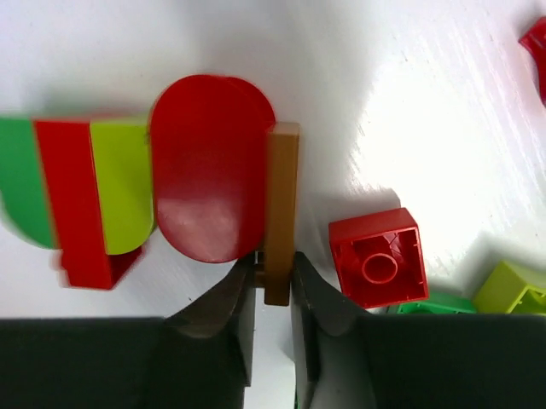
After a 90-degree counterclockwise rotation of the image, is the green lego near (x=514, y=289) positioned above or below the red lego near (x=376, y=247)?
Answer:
above
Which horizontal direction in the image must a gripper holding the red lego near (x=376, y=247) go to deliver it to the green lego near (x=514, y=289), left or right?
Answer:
right
